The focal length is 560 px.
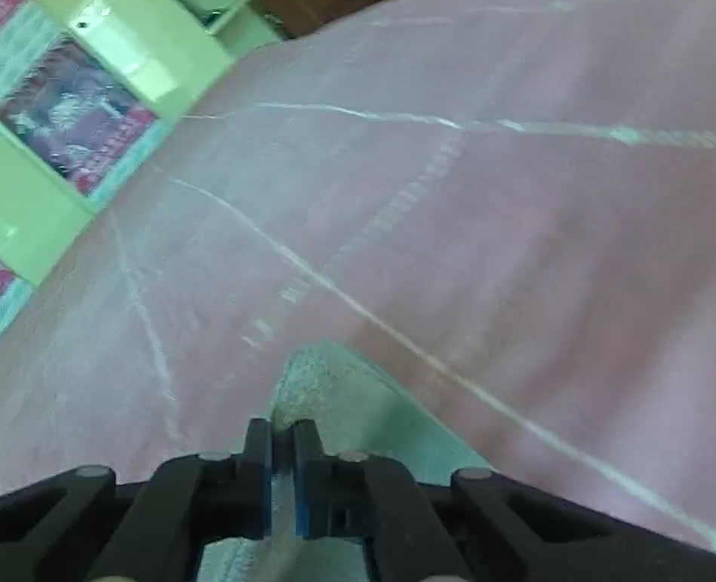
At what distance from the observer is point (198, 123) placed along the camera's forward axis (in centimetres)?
97.1

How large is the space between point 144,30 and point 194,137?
3.725 ft

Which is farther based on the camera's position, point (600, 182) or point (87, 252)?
point (87, 252)

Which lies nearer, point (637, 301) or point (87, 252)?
point (637, 301)

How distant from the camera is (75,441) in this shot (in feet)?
1.360

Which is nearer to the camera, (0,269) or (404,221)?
(404,221)

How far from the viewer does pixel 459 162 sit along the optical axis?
1.018ft

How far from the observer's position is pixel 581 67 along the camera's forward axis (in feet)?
0.994

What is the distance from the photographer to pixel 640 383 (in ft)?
0.558

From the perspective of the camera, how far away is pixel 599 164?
0.811ft

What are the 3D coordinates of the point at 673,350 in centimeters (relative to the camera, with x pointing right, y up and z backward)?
(10.7, -1.9, -16.9)

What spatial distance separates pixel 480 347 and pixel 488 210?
80 millimetres

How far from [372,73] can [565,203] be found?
0.299 metres

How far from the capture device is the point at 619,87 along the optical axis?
0.890ft

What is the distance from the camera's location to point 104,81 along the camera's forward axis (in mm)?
1712

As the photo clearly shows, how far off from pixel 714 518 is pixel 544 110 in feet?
0.781

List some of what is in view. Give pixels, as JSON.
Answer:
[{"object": "grey pants", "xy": [308, 381]}]

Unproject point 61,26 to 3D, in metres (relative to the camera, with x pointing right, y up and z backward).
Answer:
(-0.978, 0.914, -1.583)
